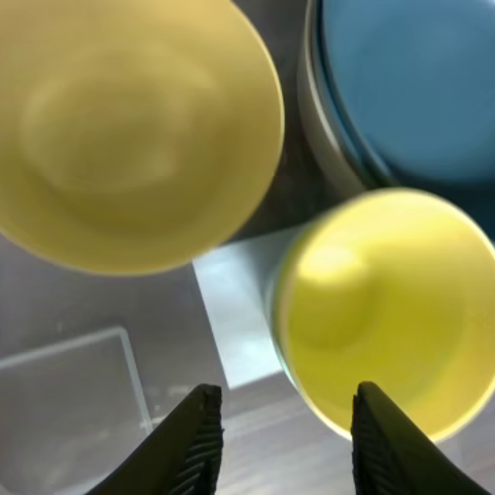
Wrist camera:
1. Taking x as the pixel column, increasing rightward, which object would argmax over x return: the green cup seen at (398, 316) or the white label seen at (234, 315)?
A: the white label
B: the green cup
B
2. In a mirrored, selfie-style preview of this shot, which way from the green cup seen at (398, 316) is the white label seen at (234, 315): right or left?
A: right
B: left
A
